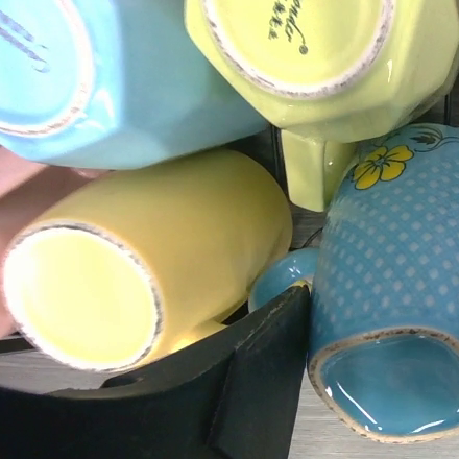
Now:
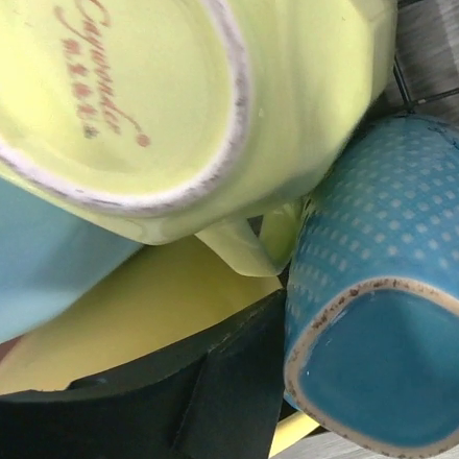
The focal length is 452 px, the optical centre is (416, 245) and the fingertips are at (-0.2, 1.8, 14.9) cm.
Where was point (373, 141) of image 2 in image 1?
[425, 129]
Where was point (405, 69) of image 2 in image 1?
[454, 101]
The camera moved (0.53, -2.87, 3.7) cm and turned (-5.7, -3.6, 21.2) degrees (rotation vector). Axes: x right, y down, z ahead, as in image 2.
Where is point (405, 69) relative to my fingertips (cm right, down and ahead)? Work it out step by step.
Match in image 1: (454, 101)
Lens distortion: small
Without the rotation = (454, 101) rotated by (5.7, 3.6, -21.2) degrees = (419, 40)
Parallax in y = 40 - 69 = -29 px
Pixels from centre = 40 - 245 = -205 px
Depth = (focal length × move down - pixels from centre × move ahead) / parallax = (452 × (-2.87) - (-205) × 3.7) / (-29) = (-1297.24 - (-758.5)) / (-29) = -538.74 / (-29) = 18.6 cm
Right of the camera = (x - centre x) × depth / focal length = (405 - 416) × 18.6 / 452 = -0.5 cm
Down from the camera = (y - centre y) × depth / focal length = (69 - 245) × 18.6 / 452 = -7.2 cm
Offset = (right, down, depth) - fingertips = (-0.5, -7.2, 18.6) - (-0.2, 1.8, 14.9) = (-0.3, -9.0, 3.7) cm
Would the fingertips close on that exact spot? no
